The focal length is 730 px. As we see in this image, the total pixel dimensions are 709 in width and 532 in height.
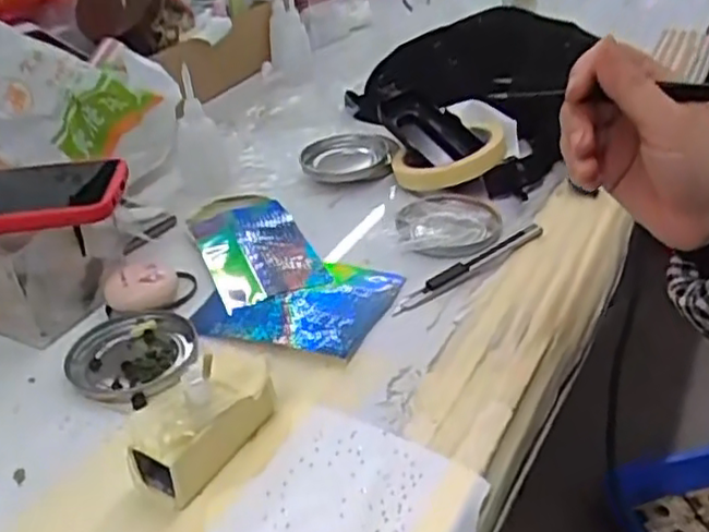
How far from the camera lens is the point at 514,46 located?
0.747 metres

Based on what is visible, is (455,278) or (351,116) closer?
(455,278)

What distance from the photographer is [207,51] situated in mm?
843

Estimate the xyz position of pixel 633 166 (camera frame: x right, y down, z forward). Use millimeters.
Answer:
(159, -57, 415)

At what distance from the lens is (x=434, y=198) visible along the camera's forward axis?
59.5 centimetres

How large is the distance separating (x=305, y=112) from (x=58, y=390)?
0.455 m

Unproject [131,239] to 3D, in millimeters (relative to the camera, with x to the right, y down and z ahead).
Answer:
(-170, -20, 553)

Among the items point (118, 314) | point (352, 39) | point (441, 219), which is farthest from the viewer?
point (352, 39)

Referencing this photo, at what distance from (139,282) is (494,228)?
261 mm

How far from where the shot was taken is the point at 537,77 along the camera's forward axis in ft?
2.494

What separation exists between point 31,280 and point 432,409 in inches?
10.61

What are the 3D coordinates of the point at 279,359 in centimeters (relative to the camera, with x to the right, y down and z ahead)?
(-4.5, 5.6, 43.9)

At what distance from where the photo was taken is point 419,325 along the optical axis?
18.55 inches

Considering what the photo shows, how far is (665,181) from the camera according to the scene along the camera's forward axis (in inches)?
14.29

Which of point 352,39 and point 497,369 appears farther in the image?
point 352,39

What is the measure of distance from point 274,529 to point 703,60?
2.543ft

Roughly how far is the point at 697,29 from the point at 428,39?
40.8 centimetres

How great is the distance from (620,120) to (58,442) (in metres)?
0.361

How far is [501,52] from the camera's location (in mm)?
739

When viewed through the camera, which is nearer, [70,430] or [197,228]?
[70,430]

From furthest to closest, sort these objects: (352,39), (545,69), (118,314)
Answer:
1. (352,39)
2. (545,69)
3. (118,314)

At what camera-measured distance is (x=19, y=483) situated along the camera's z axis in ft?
1.257

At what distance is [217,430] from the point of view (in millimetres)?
366
